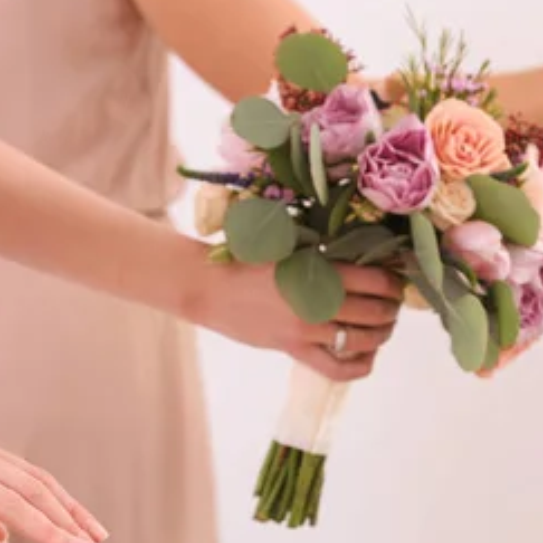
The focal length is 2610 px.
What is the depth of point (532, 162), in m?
1.761
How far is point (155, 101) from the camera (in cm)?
196.9
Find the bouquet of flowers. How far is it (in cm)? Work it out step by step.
Pixel: (387, 215)
Edge pixels: (311, 524), (427, 41)
Span in pixels = sqrt((427 - 311)^2 + (524 - 41)^2) = 497 px
True span: about 32.9 cm
Depth = focal length * true span / span in pixels = 2610 * 32.9 / 497 = 172.8 cm
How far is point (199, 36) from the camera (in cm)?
188.7
